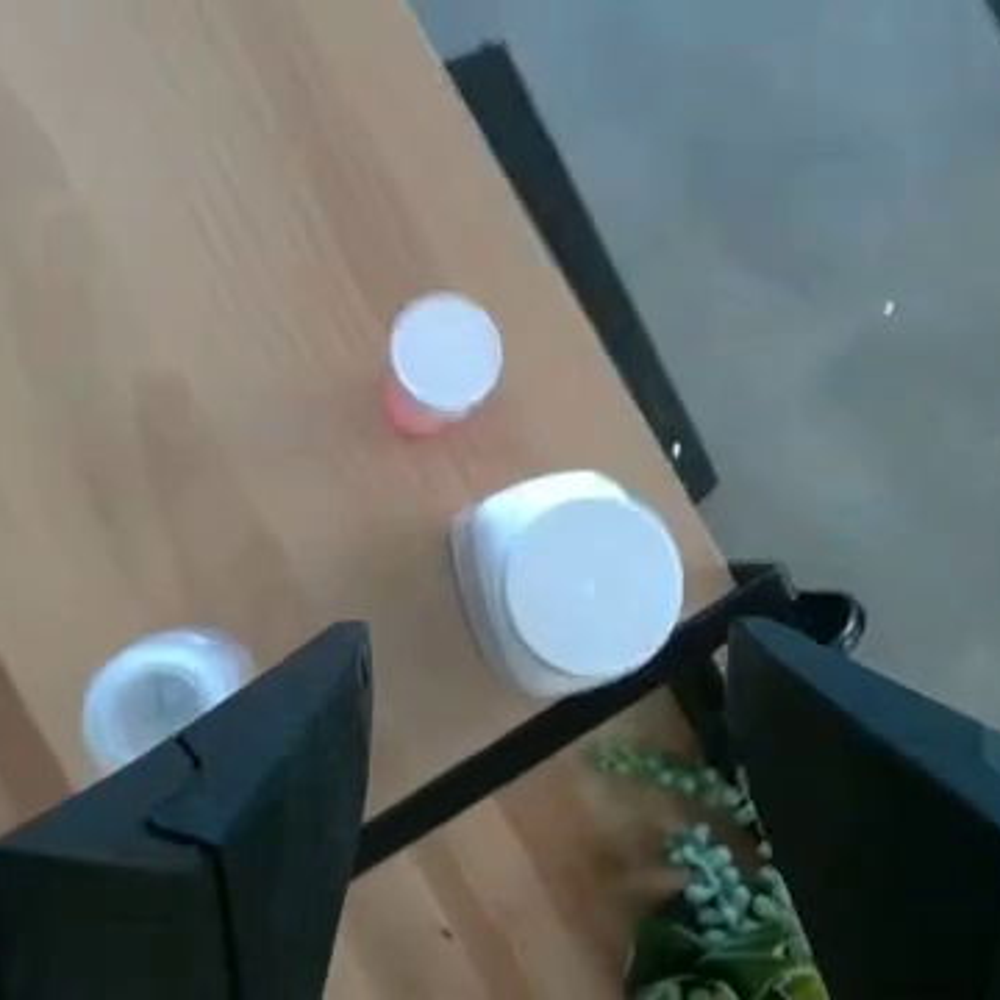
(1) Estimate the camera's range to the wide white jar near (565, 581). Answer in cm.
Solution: About 18.4cm
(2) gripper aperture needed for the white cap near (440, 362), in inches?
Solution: About 1.1in
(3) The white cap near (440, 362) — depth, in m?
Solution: About 0.209m
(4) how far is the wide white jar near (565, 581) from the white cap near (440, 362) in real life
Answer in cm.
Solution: About 6.1cm
